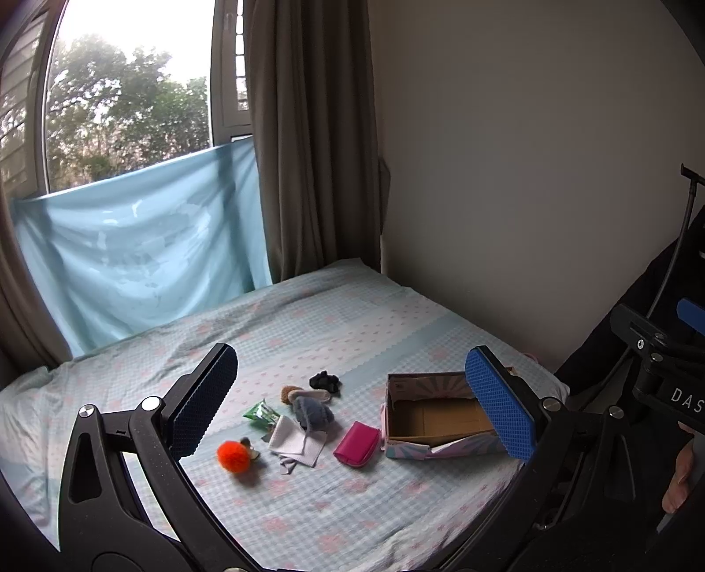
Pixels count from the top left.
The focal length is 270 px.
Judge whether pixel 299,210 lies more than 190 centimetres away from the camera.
no

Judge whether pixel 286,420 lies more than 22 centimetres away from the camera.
yes

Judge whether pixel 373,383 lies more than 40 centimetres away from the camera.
yes

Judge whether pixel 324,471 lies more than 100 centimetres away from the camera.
no

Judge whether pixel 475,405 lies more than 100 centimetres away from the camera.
no

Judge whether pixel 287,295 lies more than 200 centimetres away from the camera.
no

